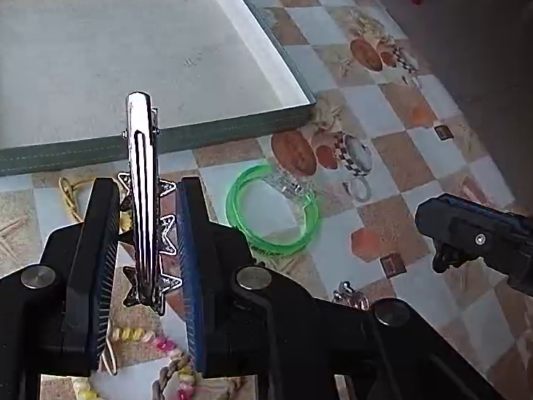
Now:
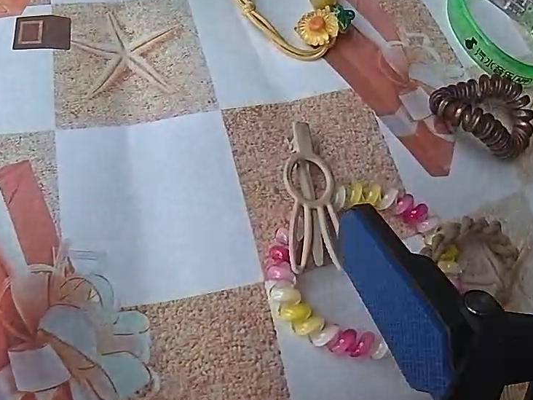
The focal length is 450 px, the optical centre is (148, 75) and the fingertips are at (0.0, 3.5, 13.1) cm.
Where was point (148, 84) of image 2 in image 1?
[6, 258]
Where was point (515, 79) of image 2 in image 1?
[268, 253]
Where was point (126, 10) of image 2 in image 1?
out of view
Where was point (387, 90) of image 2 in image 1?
[160, 265]
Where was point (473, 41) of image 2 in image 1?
[237, 228]
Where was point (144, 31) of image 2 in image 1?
[5, 219]
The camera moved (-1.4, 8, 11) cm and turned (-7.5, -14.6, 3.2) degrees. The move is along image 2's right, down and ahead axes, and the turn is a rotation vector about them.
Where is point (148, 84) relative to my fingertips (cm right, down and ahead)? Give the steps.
Match in image 1: (6, 258)
Lens distortion: too large to triangulate
Depth by eye ≈ 17.6 cm
Right of the camera = (x - centre x) · depth / focal length = (148 - 148) · 17.6 / 450 = 0.0 cm
Down from the camera = (y - centre y) · depth / focal length = (84 - 75) · 17.6 / 450 = 0.4 cm
From the fingertips = (right, down, depth) - fingertips = (0.0, 0.4, 17.6) - (0.0, 3.5, 13.1) = (0.0, -3.1, 4.5) cm
Between the fingers? no
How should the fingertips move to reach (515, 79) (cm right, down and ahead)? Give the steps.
Match in image 1: (268, 253)
Lens distortion: too large to triangulate
Depth by eye ≈ 16.6 cm
Right of the camera ≈ 18.0 cm
Down from the camera ≈ 0.2 cm
From the fingertips = (right, down, depth) - fingertips = (18.0, 0.2, 16.6) - (0.0, 3.5, 13.1) = (18.0, -3.3, 3.5) cm
Between the fingers? no
